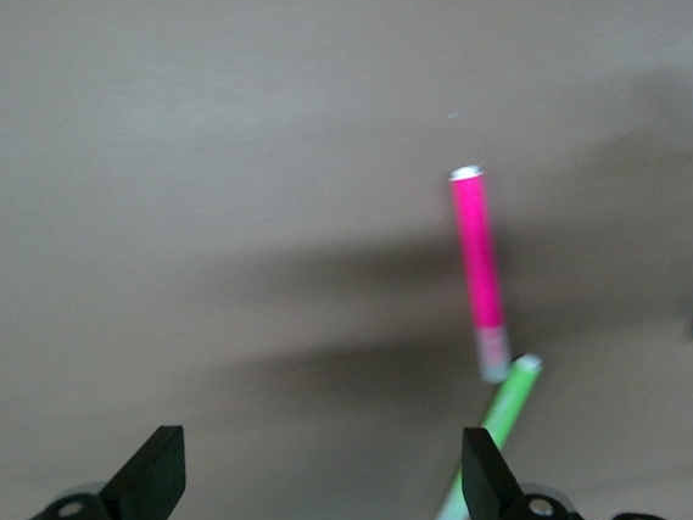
(1) How far does the pink marker seen at (x=476, y=267) lie from the point of view of this shot?
Solution: 0.274 m
(2) Give me the depth of the spot at pixel (x=241, y=65).
Solution: 0.248 m
(3) Report the point-to-point distance between the spot at pixel (x=608, y=467) and the pink marker seen at (x=476, y=267).
Solution: 0.174 m
(4) Depth estimate for the spot at pixel (x=608, y=467), please.
Solution: 0.313 m
